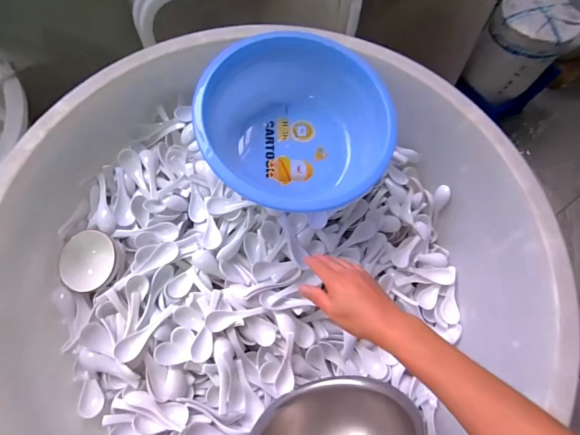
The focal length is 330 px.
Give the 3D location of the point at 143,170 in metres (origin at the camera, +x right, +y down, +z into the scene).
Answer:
(-0.281, -0.090, 0.639)

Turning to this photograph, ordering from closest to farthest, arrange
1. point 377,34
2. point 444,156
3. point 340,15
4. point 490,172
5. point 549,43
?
point 490,172 → point 444,156 → point 340,15 → point 549,43 → point 377,34

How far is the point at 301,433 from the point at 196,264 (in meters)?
0.331

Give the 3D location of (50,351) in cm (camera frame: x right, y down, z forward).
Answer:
(-39.9, 22.3, 55.4)

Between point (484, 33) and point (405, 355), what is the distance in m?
1.222

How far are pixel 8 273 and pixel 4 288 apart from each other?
0.022 meters

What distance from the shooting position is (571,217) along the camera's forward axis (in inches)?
52.76

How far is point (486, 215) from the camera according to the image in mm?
622

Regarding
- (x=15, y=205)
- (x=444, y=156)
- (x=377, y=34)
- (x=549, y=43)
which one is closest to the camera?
(x=15, y=205)

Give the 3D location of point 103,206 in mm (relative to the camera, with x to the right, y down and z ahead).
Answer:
(-339, -19, 607)

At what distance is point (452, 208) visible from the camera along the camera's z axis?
0.700 meters

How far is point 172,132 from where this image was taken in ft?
2.224

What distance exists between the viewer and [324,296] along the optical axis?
396mm

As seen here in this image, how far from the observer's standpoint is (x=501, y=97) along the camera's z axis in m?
1.226

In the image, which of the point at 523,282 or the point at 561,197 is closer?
the point at 523,282

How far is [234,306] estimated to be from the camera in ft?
1.927

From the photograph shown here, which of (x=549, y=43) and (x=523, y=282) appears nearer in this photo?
(x=523, y=282)

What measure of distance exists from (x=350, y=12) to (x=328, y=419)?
94.3cm

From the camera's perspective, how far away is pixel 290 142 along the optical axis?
0.648 meters

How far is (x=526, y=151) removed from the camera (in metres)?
1.380

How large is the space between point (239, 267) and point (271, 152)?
0.226 metres

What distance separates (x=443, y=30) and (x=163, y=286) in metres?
1.234
